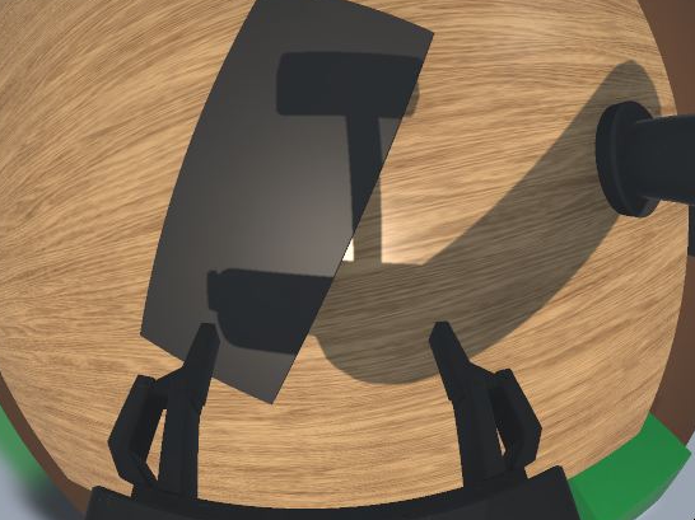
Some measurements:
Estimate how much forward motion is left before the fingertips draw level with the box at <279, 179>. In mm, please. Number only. 64
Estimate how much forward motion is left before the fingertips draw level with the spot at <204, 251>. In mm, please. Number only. 55
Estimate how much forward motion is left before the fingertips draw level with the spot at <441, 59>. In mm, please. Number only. 101
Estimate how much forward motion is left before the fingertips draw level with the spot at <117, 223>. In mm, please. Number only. 89
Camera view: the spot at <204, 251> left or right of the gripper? left
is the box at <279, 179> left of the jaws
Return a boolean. true
